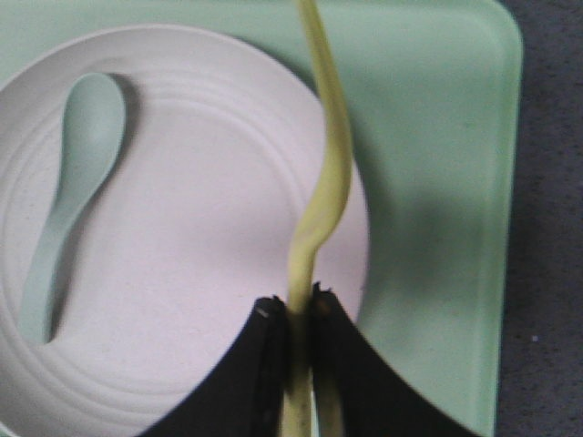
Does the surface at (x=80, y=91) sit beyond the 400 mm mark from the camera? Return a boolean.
false
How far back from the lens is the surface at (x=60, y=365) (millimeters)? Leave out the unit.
254
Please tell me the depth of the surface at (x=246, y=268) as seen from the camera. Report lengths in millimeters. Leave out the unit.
250
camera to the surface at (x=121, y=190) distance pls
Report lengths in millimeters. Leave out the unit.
255
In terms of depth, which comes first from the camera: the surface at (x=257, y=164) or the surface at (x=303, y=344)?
surface at (x=303, y=344)
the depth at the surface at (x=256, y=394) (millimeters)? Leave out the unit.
71
